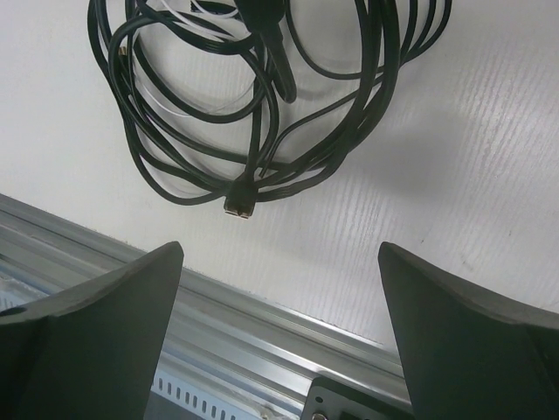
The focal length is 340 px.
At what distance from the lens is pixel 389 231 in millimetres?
223

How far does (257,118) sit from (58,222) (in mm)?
250

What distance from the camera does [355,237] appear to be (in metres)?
0.23

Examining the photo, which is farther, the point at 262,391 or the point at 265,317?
the point at 262,391

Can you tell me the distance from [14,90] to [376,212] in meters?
0.33

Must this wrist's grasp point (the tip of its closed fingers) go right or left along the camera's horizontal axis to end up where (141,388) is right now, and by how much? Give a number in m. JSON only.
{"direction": "left", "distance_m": 0.045}

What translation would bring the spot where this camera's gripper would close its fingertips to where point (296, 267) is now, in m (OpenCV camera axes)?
(0.011, 0.026, 0.105)

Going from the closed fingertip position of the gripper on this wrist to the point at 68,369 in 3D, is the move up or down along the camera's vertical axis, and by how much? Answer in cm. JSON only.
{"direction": "down", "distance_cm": 1.8}

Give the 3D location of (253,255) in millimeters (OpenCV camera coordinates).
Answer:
(-23, 36, 265)

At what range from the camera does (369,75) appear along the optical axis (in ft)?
0.58

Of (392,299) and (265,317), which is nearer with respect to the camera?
(392,299)

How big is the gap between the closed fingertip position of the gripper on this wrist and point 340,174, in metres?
0.09

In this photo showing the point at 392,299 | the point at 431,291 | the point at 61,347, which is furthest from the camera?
the point at 392,299

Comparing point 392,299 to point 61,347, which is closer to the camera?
point 61,347

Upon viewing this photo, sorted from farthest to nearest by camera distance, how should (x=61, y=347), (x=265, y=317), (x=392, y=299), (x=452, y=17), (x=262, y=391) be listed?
(x=262, y=391)
(x=265, y=317)
(x=452, y=17)
(x=392, y=299)
(x=61, y=347)

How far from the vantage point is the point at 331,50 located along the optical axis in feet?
0.67

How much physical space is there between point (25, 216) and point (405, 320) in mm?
394

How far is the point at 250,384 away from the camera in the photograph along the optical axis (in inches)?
12.05

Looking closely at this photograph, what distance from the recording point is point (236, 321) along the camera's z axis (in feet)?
0.96

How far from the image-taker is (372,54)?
173 millimetres

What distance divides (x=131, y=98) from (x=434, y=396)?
25.2 centimetres

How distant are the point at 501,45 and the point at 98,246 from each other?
350mm

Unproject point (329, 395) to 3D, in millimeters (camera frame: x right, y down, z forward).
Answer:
(37, 150, 270)

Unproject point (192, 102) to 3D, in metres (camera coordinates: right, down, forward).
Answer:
(-0.065, -0.076, 0.244)

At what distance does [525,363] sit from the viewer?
0.06 metres

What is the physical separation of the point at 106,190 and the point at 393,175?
24.2 cm

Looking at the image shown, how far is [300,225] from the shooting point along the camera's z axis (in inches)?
9.60
